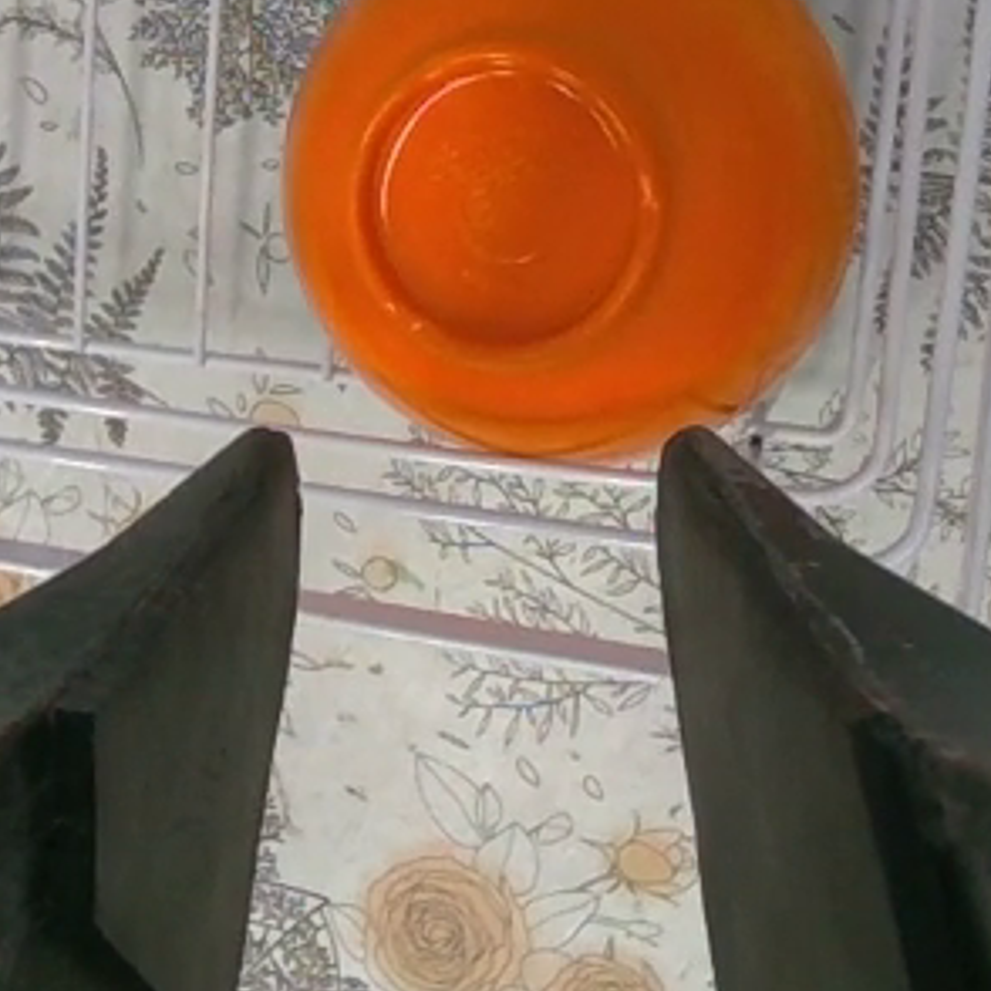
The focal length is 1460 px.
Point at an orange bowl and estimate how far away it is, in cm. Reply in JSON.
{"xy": [571, 126], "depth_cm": 24.4}
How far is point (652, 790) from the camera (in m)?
0.333
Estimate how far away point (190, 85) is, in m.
0.344
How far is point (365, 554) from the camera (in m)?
0.344
